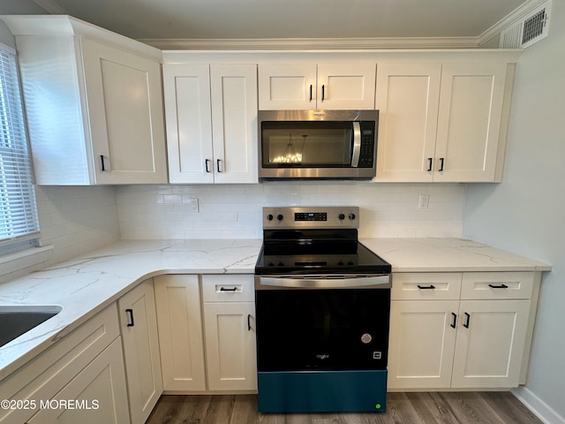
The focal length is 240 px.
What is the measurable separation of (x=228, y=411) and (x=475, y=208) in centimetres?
235

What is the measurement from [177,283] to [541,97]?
2.47 metres

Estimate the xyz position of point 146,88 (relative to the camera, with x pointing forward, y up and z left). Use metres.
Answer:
(1.59, 0.81, 0.90)

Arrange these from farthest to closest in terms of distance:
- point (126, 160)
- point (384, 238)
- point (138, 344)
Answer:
point (384, 238), point (126, 160), point (138, 344)

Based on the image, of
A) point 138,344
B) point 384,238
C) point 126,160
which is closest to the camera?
point 138,344

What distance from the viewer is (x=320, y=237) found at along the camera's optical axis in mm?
1967

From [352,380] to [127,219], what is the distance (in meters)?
2.10

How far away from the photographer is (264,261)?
4.94ft

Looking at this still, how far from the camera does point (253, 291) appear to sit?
1.48 m

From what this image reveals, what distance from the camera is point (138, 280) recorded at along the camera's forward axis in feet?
4.21

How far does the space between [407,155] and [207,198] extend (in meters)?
1.60

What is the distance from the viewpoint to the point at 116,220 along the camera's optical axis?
206 centimetres

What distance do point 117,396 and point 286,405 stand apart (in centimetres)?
93

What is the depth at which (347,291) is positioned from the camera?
4.63 ft

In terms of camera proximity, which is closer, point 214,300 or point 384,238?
point 214,300

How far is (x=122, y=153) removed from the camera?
154cm

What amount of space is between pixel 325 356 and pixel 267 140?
1.40 meters

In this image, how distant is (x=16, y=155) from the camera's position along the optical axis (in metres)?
1.31

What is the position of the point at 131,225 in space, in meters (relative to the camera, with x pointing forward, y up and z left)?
(2.09, -0.12, 1.31)

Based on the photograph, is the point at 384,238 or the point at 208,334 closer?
the point at 208,334

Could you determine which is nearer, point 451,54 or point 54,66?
point 54,66

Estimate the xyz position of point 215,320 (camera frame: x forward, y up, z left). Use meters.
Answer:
(1.49, -0.67, 0.41)

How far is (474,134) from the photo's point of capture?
170 cm
